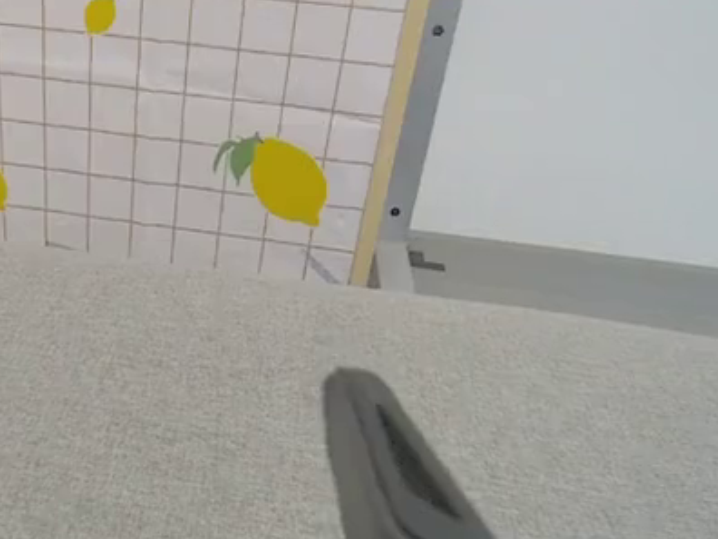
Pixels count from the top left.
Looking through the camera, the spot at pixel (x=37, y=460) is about 29.1 centimetres away.
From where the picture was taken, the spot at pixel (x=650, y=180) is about 112.9 centimetres away.
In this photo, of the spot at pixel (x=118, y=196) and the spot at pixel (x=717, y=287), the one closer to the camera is the spot at pixel (x=118, y=196).
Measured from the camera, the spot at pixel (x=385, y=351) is 40.7 centimetres away.
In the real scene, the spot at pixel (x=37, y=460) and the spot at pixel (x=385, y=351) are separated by 16.9 centimetres, point to point.
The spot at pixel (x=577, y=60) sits 105.8 centimetres from the camera.
